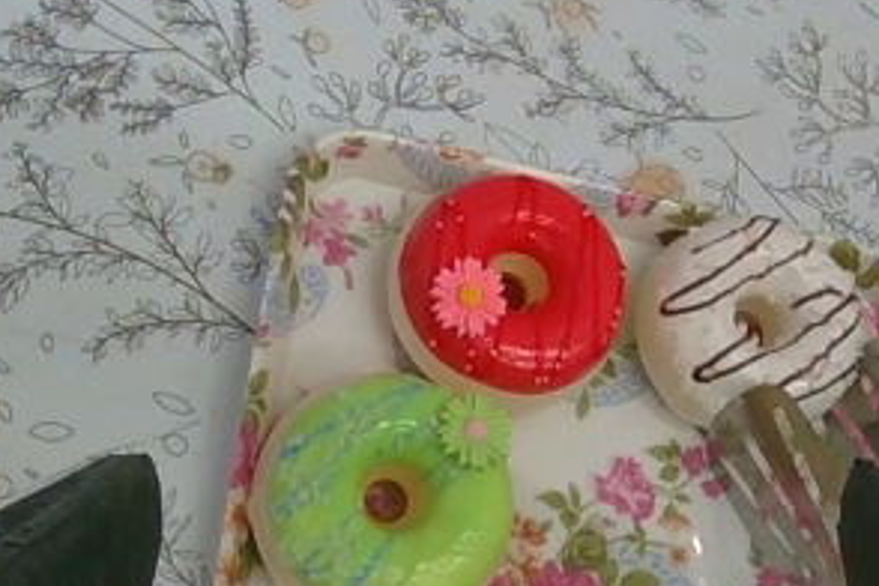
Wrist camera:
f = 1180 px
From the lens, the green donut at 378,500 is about 0.298 metres away.
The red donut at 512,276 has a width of 0.065 metres.
